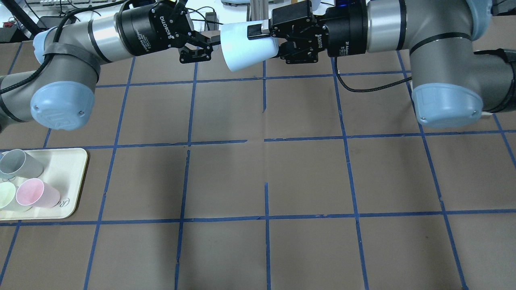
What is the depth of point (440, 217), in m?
0.77
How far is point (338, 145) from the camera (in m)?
0.87
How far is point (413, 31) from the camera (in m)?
0.39
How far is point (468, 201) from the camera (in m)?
0.78
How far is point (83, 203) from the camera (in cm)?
83.4
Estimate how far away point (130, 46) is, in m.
0.47
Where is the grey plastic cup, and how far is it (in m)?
(15, 161), 0.843 m
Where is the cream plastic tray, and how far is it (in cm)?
(65, 167), 87.8 cm
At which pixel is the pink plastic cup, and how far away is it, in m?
(31, 191), 0.810 m
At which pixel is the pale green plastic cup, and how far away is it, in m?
(7, 190), 0.800 m
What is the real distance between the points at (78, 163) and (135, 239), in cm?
32.0
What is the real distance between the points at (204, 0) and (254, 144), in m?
0.81
